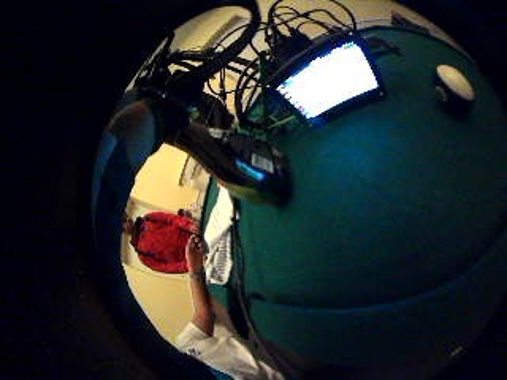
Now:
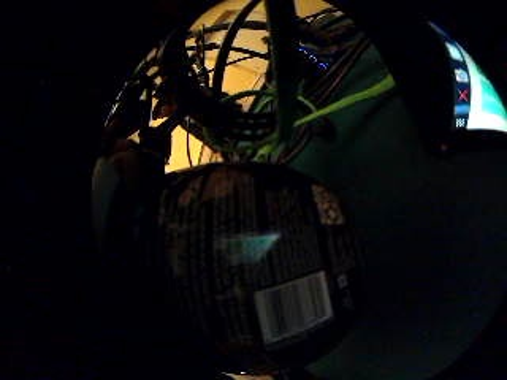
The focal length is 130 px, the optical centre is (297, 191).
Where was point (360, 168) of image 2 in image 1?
[293, 139]
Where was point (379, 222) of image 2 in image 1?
[297, 155]
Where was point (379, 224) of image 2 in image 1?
[297, 156]
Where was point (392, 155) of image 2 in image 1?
[304, 131]
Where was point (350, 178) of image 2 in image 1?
[289, 144]
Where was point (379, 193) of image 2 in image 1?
[298, 146]
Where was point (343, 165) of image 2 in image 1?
[287, 141]
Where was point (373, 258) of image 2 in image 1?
[294, 170]
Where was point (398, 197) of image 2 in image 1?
[304, 144]
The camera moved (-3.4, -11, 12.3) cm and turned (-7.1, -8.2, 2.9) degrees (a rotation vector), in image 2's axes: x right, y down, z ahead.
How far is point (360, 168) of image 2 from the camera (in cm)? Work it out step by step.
Same point in image 1: (293, 139)
Lens distortion: too large to triangulate
Depth ≈ 10.1 cm
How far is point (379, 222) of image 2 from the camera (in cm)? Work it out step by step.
Same point in image 1: (297, 155)
Lens distortion: too large to triangulate
Depth ≈ 8.1 cm
